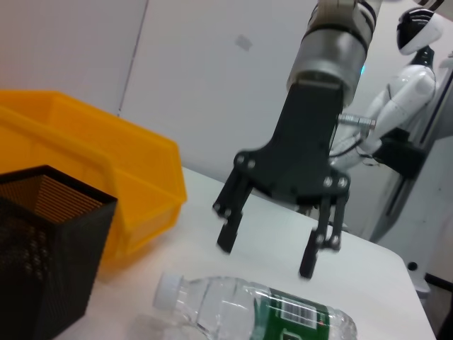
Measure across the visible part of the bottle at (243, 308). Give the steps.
Physical size ≈ 15.5 cm
Endpoints: (156, 308), (332, 308)
Size in pixels = 332 - 156 = 176 px
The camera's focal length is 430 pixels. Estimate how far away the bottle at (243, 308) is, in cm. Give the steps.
Depth = focal length · physical size / size in pixels = 430 · 15.5 / 176 = 37.9 cm
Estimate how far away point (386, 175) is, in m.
2.351
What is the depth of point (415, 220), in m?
2.027
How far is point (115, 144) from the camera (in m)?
0.538
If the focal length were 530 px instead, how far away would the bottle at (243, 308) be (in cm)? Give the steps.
Depth = focal length · physical size / size in pixels = 530 · 15.5 / 176 = 46.7 cm
